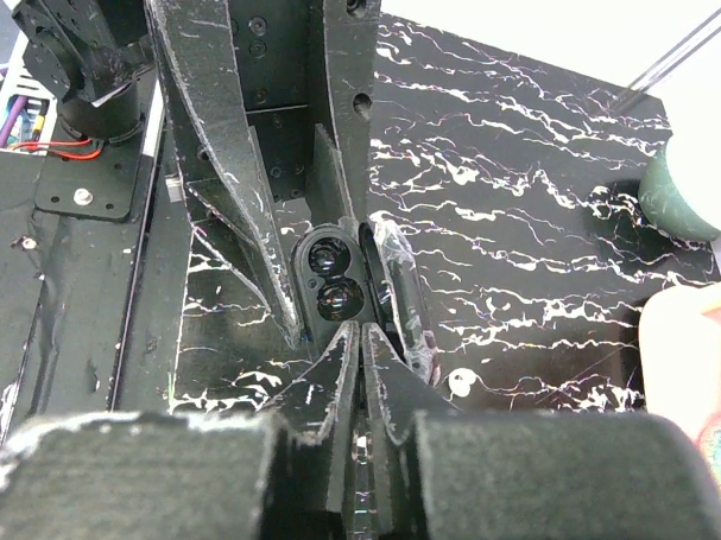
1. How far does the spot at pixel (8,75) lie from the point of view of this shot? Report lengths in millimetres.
413 millimetres
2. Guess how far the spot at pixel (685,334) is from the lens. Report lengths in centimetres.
53.8 centimetres
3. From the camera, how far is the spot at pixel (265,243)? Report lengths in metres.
0.159 metres
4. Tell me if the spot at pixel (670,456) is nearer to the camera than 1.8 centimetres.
nope
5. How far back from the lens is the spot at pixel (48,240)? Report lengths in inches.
14.5 inches
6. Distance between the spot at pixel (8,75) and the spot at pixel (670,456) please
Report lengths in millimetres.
541 millimetres
